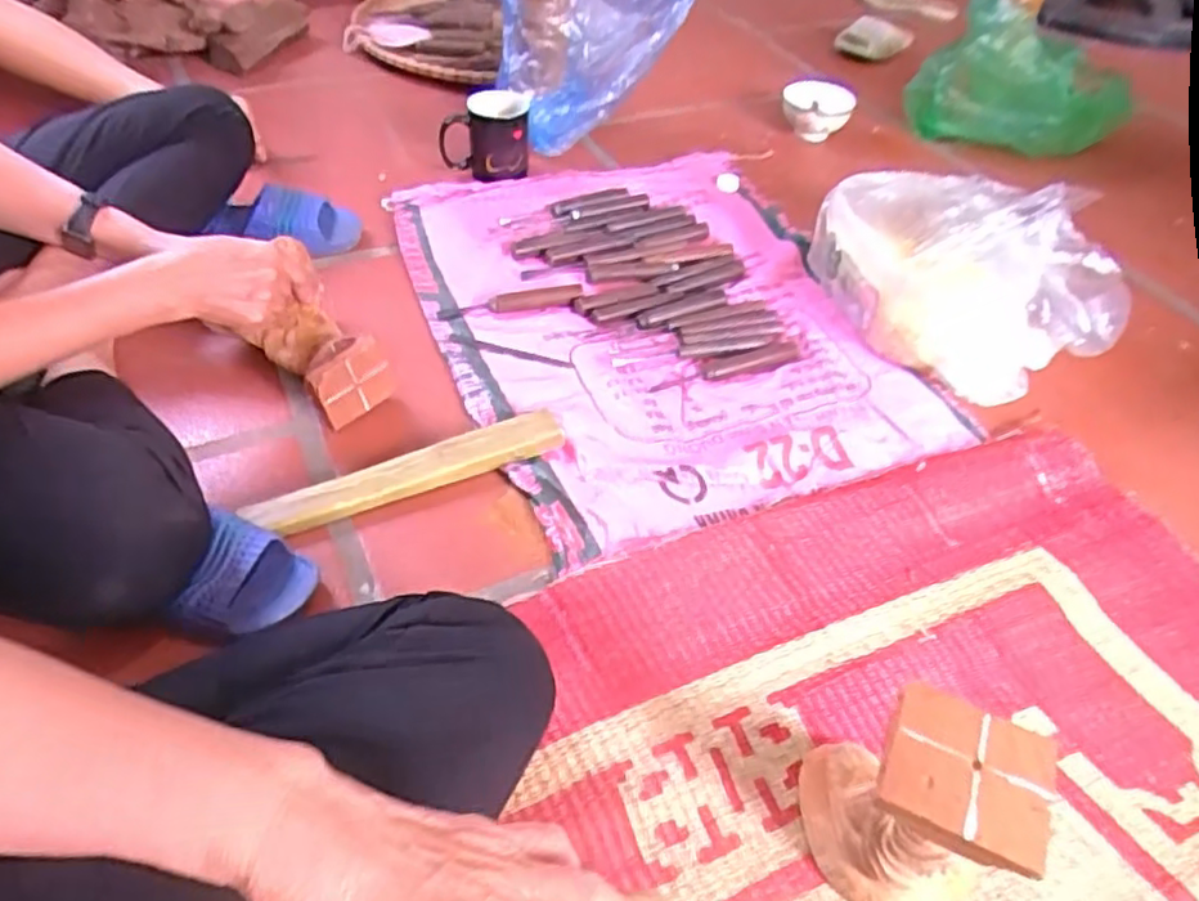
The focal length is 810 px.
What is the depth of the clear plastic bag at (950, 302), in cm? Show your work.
Edges: (821, 284), (1126, 284)
Real size ≈ 32.8 cm
Apparent size = 1126 − 821 = 305 px
Depth = focal length × real size ÷ apparent size = 810 × 32.8 ÷ 305 = 87.1 cm
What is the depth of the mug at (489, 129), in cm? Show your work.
Edges: (484, 89), (483, 181)
Real size ≈ 12.0 cm
Apparent size = √((484 − 483)² + (181 − 89)²) = 92 px
Depth = focal length × real size ÷ apparent size = 810 × 12.0 ÷ 92 = 105.7 cm
